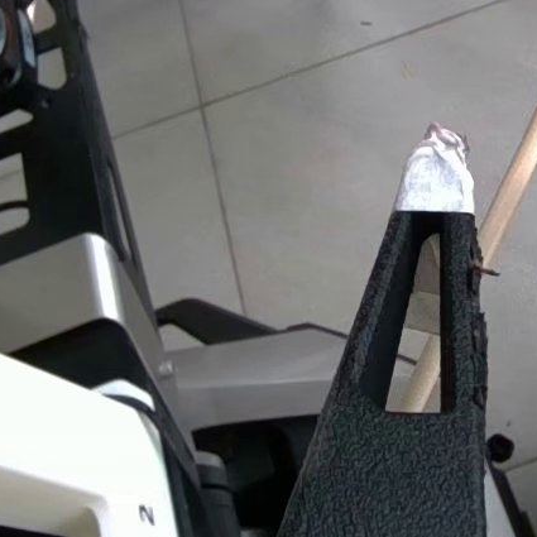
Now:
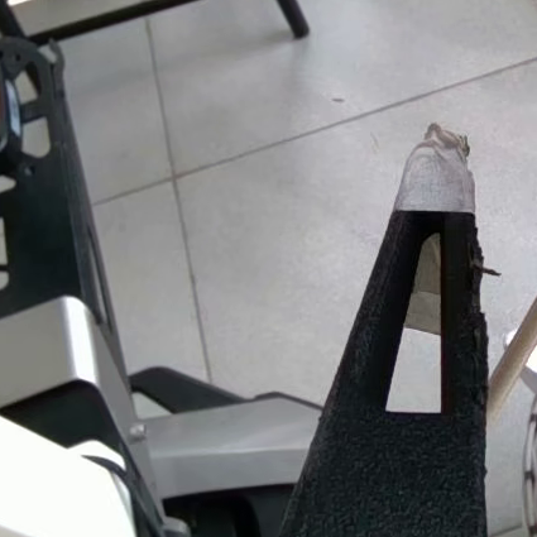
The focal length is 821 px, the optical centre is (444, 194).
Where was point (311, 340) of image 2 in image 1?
[343, 269]
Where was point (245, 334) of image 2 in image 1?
[277, 263]
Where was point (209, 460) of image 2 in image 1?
[242, 391]
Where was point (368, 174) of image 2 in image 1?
[398, 99]
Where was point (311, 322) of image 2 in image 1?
[343, 251]
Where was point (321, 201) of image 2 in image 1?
[350, 128]
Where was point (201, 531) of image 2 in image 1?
[236, 461]
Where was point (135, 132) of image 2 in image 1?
[161, 60]
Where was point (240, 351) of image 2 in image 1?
[273, 282]
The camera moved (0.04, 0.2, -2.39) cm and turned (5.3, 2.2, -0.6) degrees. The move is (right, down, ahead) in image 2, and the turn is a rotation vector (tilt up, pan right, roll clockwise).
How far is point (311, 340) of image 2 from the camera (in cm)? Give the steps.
In image 1: (343, 269)
Lens distortion: small
Without the rotation = (343, 269) rotated by (-5.3, -2.2, 0.6) degrees = (308, 346)
Disparity in y = 346 − 340 = 6 px, too small to triangulate
Depth ≈ 103.2 cm
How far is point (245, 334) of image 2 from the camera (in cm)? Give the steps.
In image 1: (277, 263)
Lens distortion: small
Without the rotation = (277, 263) rotated by (-5.3, -2.2, 0.6) degrees = (240, 339)
Disparity in x = 240 − 245 = -5 px, too small to triangulate
Depth ≈ 105.2 cm
